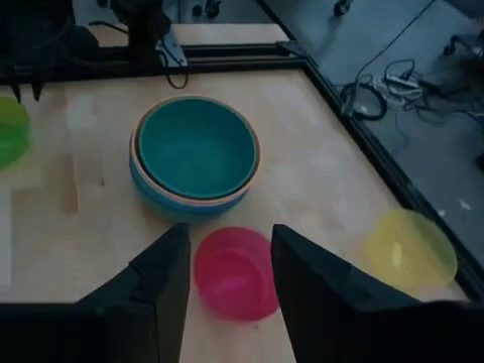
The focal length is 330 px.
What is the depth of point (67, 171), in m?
0.49
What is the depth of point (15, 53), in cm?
36.0
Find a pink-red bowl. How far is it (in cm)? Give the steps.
Position in the image: (236, 270)
Edges: (228, 227), (240, 321)
Apparent size = √((240 - 228)² + (321 - 227)²) = 95 px
Real size ≈ 11.9 cm
Depth = focal length · real size / apparent size = 330 · 11.9 / 95 = 41.3 cm
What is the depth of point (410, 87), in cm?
210.4
